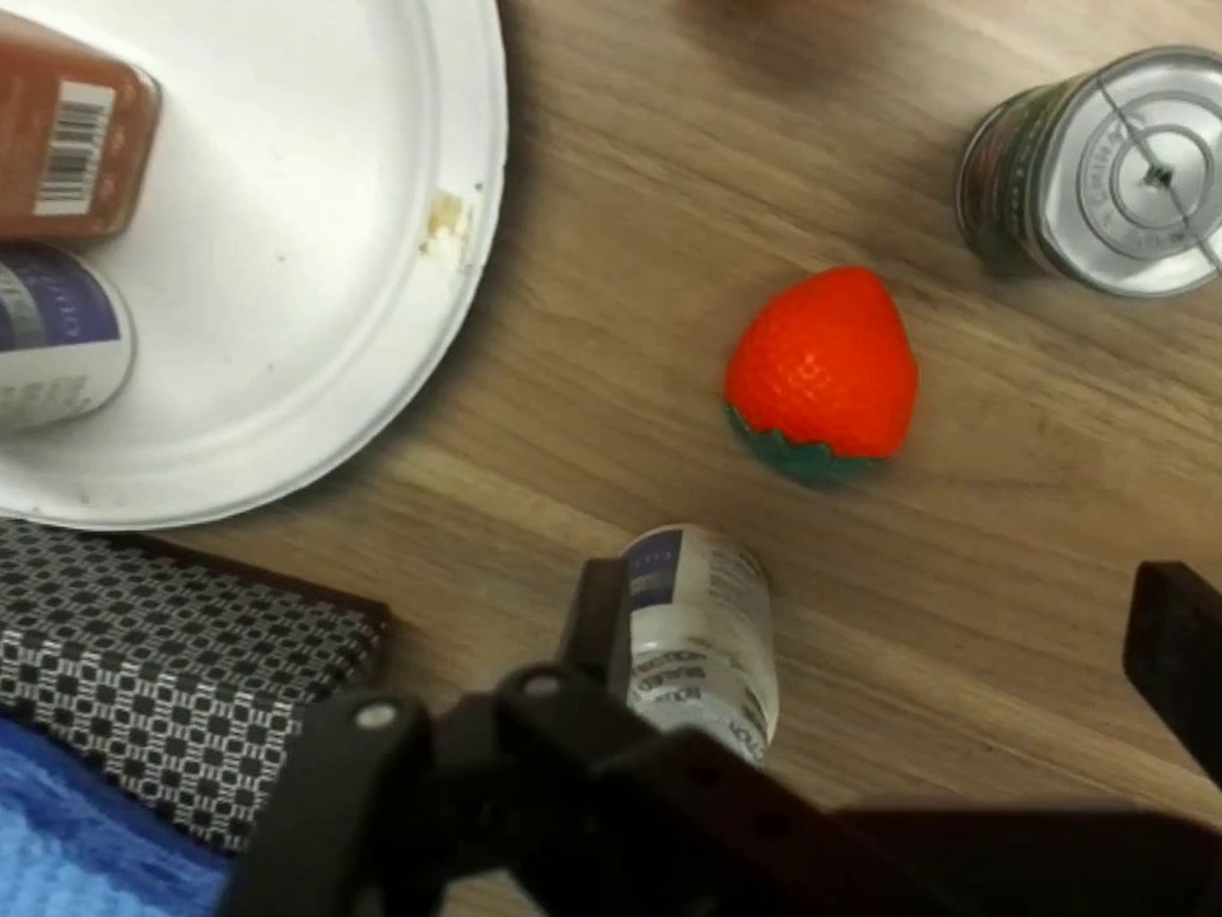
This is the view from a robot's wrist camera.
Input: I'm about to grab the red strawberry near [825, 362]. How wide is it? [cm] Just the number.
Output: 4.5
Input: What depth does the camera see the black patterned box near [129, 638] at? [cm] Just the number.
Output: 21.5
